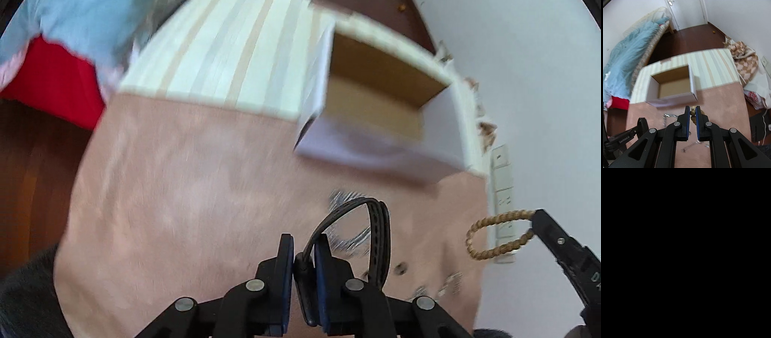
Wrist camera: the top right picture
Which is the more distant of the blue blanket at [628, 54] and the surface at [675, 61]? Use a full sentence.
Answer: Comparing the surface at [675, 61] and the blue blanket at [628, 54], the more distant object is the blue blanket at [628, 54].
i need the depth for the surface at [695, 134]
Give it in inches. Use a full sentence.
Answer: The surface at [695, 134] lies at roughly 8.6 in from the camera.
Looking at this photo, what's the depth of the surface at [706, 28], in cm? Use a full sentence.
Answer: The depth of the surface at [706, 28] is 165.7 cm.
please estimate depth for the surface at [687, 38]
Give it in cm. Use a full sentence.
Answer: In this image, the depth of the surface at [687, 38] is roughly 151.0 cm.
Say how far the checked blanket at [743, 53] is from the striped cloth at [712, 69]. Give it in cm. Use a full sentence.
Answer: distance from the checked blanket at [743, 53] to the striped cloth at [712, 69] is roughly 53.4 cm
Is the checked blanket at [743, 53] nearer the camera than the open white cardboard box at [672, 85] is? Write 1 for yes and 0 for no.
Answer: 0
